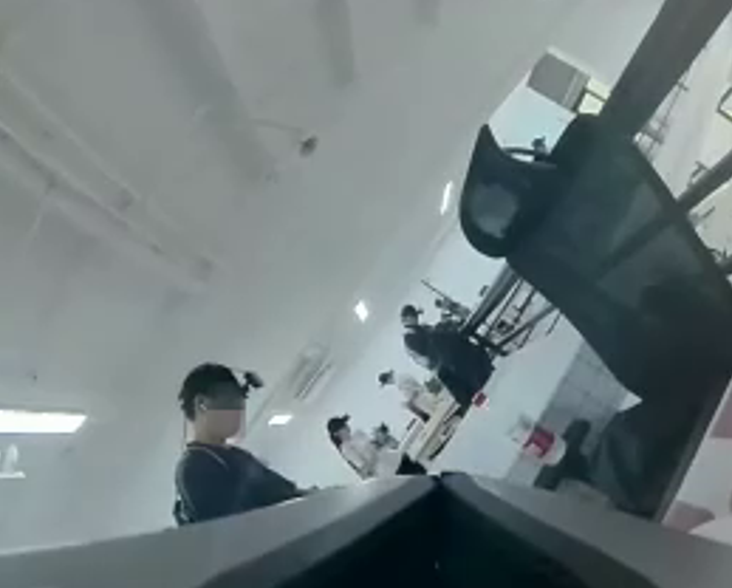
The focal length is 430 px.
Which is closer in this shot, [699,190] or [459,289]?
[699,190]

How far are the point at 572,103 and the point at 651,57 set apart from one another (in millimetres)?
5708

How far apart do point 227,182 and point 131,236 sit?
107.7 cm

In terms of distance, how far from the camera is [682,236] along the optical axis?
539mm

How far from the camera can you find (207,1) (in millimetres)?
2733

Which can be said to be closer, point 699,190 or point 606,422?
point 699,190

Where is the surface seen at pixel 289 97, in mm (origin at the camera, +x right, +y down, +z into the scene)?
(-785, -1899, 3993)

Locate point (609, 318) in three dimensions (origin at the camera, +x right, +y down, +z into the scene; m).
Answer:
(0.519, 0.056, 0.826)

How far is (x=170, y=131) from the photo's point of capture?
328.6 centimetres

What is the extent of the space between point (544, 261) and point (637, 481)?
0.500 metres

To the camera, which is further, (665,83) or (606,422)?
(606,422)

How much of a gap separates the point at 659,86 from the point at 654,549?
0.709 meters

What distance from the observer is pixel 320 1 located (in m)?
3.514

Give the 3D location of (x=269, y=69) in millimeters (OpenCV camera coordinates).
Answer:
(-914, -1999, 3616)

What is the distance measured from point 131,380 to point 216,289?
53.68 inches

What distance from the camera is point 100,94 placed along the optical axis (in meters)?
2.620

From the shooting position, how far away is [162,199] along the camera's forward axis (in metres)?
3.605

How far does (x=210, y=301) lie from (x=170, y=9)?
2.761 meters

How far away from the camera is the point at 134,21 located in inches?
97.79

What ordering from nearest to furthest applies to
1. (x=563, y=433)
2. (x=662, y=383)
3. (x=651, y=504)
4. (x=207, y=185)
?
(x=651, y=504) → (x=662, y=383) → (x=563, y=433) → (x=207, y=185)

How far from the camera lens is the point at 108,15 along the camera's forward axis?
91.63 inches

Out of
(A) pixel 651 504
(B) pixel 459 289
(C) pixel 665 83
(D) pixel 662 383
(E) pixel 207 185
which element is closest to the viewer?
(C) pixel 665 83

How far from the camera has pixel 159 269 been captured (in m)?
3.911
